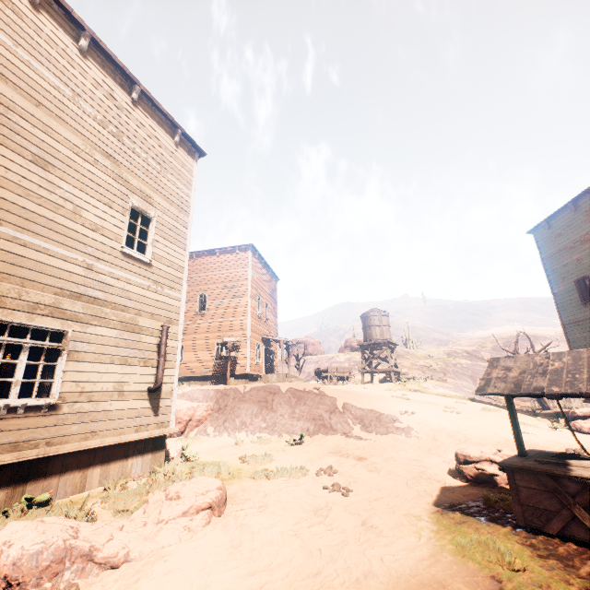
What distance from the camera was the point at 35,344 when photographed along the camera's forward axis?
584 centimetres

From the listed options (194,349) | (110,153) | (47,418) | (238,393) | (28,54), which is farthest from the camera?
(194,349)

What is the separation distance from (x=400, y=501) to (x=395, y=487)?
33.5 inches

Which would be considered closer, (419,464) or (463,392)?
(419,464)

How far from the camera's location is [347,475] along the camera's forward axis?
22.7 ft

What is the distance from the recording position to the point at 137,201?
8648mm

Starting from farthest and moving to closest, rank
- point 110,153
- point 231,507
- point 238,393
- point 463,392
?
point 463,392, point 238,393, point 110,153, point 231,507

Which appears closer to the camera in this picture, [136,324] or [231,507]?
[231,507]

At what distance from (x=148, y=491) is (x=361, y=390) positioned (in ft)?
56.5

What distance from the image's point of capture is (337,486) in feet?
19.6

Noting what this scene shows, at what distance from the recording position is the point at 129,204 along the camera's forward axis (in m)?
8.35

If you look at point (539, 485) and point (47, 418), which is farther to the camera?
point (47, 418)

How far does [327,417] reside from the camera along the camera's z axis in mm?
12656

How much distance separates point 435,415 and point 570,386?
33.8 feet

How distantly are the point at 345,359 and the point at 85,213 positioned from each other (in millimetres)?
37834

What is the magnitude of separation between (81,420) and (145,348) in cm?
223

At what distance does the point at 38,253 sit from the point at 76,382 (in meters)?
2.84

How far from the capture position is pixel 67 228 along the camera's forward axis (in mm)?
6738

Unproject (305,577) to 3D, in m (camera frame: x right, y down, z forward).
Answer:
(0.12, 3.07, 3.21)

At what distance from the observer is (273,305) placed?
96.4ft

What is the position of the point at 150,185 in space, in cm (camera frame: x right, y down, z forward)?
(-453, -343, 926)

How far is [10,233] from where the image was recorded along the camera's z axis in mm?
5711

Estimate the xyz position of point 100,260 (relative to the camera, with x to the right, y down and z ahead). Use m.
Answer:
(-4.84, -0.86, 7.36)
